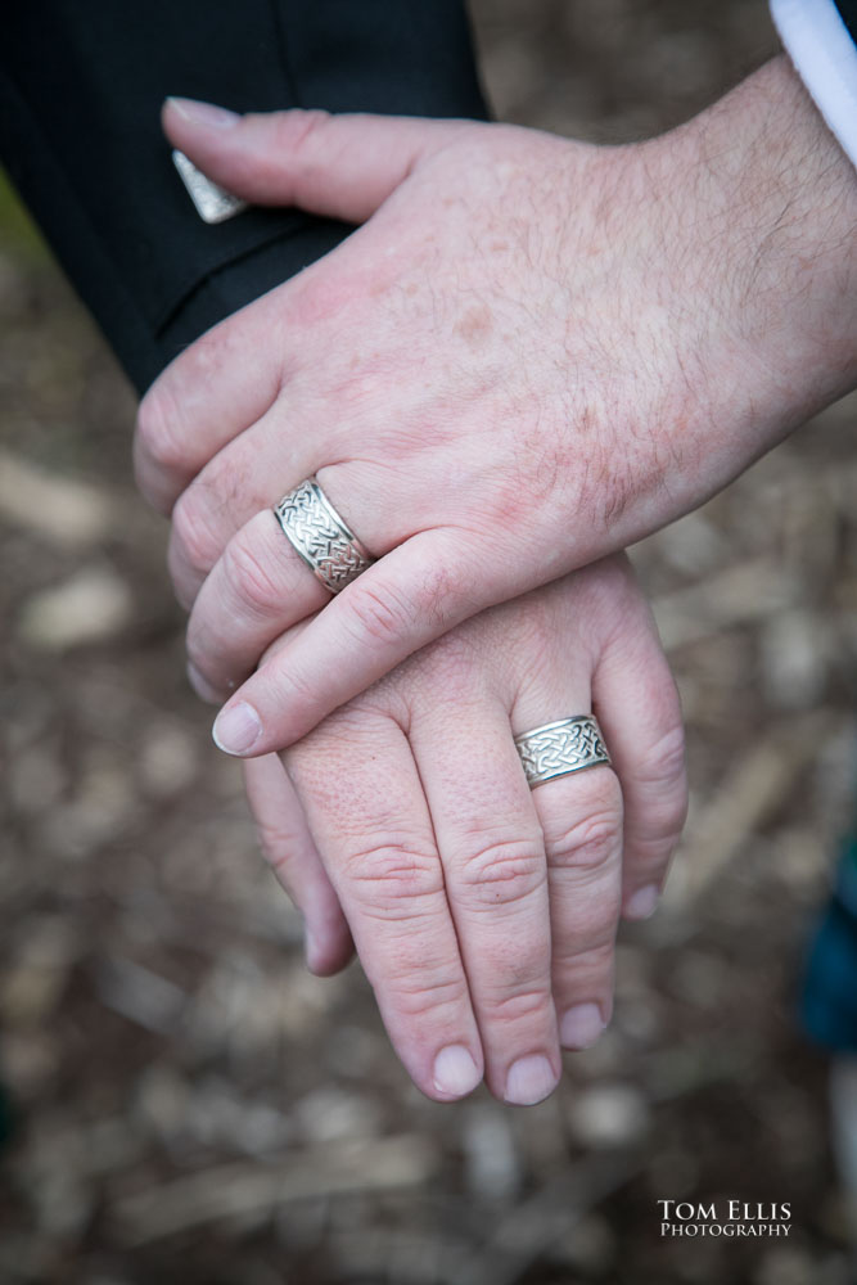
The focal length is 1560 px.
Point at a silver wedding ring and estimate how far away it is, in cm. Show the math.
Position in the image: (321, 536)
Endpoints: (291, 491), (351, 581)
Apparent span = √((351 - 291)² + (581 - 491)²) = 108 px
Physical span ≈ 2.2 cm
Distance = focal length × physical span / apparent span = 1560 × 2.2 / 108 = 31.8 cm
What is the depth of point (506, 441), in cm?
31.1
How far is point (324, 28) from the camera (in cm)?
34.2
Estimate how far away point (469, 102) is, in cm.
35.7
